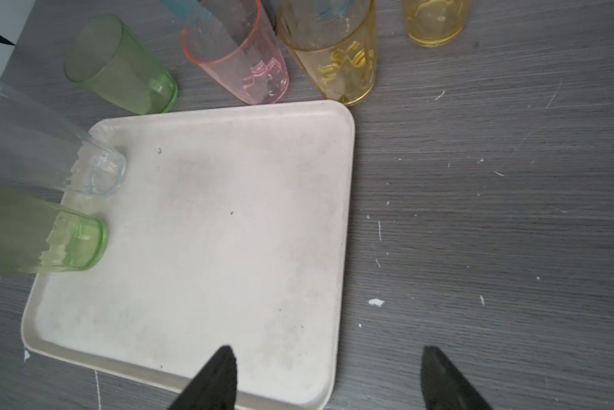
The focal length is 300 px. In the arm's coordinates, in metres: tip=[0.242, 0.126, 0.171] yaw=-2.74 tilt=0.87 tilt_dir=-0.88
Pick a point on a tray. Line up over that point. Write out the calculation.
Tray: at (200, 246)
Spot straight below the gripper: (400, 330)
Offset right in the image: about -0.201 m
Offset up in the image: about 0.071 m
Image right, in the arm's axes = (cos(yaw), sin(yaw)) = (cos(-2.74), sin(-2.74)) = (-0.920, -0.391)
Image up, in the arm's axes = (-sin(yaw), cos(yaw)) = (0.391, -0.920)
Move = offset right * image right + offset up * image up = -0.201 * (-0.920, -0.391) + 0.071 * (0.391, -0.920) = (0.213, 0.013) m
Target = tip + move = (0.242, 0.126) + (0.213, 0.013) = (0.455, 0.139) m
Length of the move = sqrt(0.213^2 + 0.013^2) = 0.213 m
Lined up before moving (within 0.02 m)? 0.213 >= 0.02, so no
